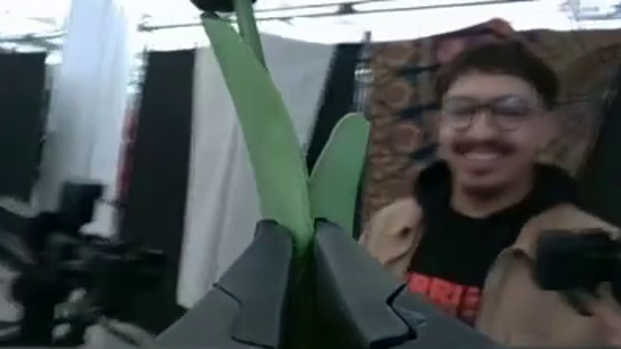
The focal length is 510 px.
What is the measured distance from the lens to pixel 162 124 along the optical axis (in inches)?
112.03

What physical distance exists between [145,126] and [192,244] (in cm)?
85.6

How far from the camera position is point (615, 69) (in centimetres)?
161.2

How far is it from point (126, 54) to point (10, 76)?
95.2cm

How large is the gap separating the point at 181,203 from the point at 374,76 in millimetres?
1253

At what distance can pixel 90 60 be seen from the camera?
13.339 feet

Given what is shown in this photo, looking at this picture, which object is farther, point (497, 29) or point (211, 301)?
point (497, 29)

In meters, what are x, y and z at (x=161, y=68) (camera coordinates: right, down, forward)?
(-0.880, -0.623, 2.893)

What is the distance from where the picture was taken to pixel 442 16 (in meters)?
3.50

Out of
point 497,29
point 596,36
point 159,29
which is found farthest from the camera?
point 159,29

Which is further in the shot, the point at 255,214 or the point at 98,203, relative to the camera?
the point at 255,214

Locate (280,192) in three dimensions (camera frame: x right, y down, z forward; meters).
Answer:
(-0.007, 0.004, 0.107)

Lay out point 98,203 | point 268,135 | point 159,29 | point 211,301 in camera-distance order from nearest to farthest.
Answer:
1. point 211,301
2. point 268,135
3. point 98,203
4. point 159,29

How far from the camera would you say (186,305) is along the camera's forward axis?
8.484 ft

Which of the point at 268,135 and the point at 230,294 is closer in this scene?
the point at 230,294

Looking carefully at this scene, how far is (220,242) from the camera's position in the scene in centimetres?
238.8

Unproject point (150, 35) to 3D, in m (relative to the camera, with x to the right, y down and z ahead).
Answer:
(-1.398, -1.211, 4.257)

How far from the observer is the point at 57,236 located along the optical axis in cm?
67.2

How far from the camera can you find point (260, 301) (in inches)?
2.75

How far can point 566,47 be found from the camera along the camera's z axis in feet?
5.55

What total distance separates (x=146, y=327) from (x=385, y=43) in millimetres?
2131

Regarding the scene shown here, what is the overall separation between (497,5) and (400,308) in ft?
12.15

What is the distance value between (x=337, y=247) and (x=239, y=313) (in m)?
0.03
